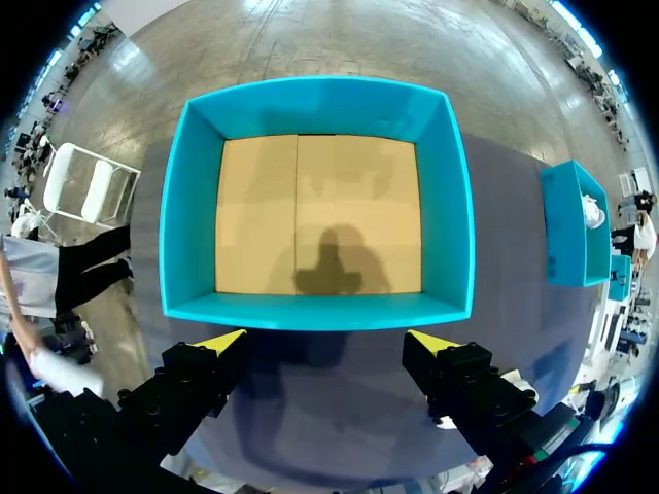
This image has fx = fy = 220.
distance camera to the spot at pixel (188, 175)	25 cm
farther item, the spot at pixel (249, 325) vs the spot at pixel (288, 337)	The spot at pixel (288, 337)
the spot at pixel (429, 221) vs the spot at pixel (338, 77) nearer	The spot at pixel (338, 77)
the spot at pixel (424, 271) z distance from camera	33 cm
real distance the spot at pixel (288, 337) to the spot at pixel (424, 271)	25 cm
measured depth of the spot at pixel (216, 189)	34 cm
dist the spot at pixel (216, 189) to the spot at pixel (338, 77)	27 cm
